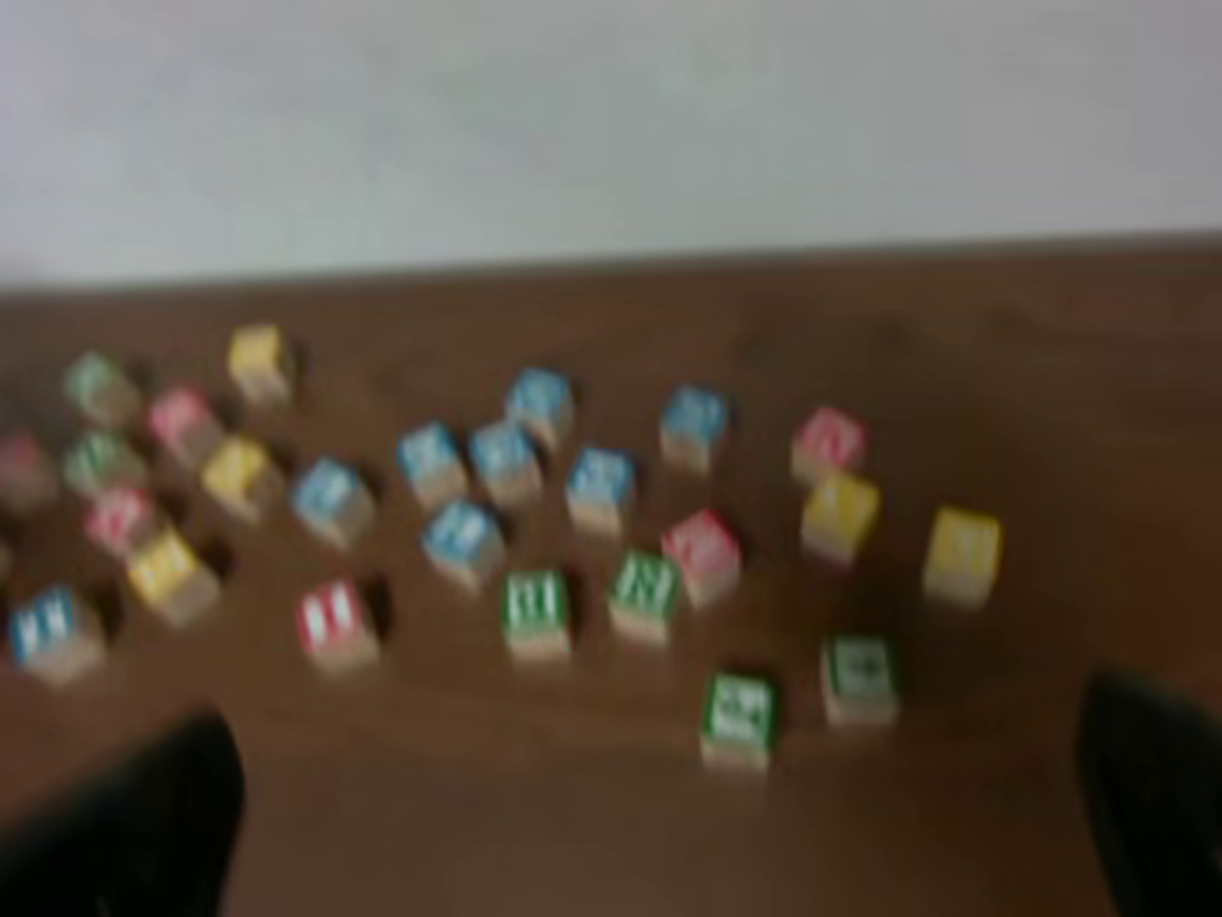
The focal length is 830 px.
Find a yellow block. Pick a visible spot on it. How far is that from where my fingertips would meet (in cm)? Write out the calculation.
Where the fingertips would meet: at (631, 757), depth ≈ 9.5 cm
Yellow block: at (841, 508), depth ≈ 42.6 cm
Ahead = object depth − fingertip depth = 42.6 − 9.5 = 33.1 cm
Right of the fingertips ≈ 10.8 cm
Down from the fingertips ≈ -0.7 cm
Distance = √(ahead² + right² + down²) = √(33.1² + 10.8² + (-0.7)²) = 34.8 cm
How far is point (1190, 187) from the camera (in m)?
0.53
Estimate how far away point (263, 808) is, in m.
0.40
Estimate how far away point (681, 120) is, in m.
0.52
